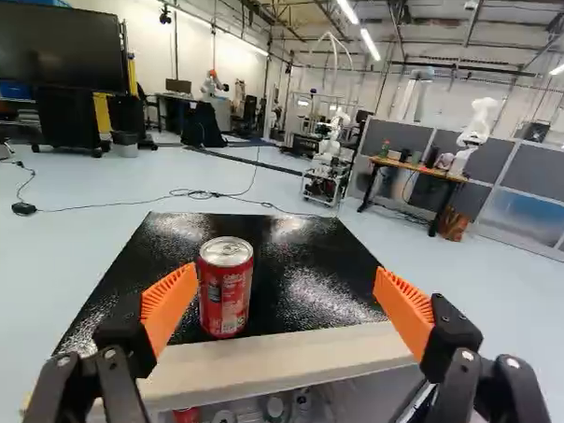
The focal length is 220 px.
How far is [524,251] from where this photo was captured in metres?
2.612

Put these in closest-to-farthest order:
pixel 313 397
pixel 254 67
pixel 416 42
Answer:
1. pixel 313 397
2. pixel 416 42
3. pixel 254 67

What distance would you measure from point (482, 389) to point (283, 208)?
8.736ft

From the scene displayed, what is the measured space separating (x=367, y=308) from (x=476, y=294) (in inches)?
80.41

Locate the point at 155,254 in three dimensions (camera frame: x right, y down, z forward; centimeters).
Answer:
(-22.0, 7.6, 39.2)

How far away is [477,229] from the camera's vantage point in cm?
284.9

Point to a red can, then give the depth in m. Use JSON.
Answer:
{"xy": [224, 291], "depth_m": 0.267}

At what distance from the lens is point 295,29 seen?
7.610 meters

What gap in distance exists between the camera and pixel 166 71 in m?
6.256

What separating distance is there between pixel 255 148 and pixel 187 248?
6.486 meters

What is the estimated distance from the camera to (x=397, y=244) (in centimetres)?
232.2

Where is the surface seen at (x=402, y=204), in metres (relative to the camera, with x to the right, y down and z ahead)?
(1.779, -0.092, 3.240)

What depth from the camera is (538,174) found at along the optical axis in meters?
2.407

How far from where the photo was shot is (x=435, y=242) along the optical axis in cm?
250.7

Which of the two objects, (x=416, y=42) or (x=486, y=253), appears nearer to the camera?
(x=486, y=253)

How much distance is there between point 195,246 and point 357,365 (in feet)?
1.070

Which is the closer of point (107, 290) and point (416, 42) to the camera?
point (107, 290)

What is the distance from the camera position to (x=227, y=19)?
22.255 feet
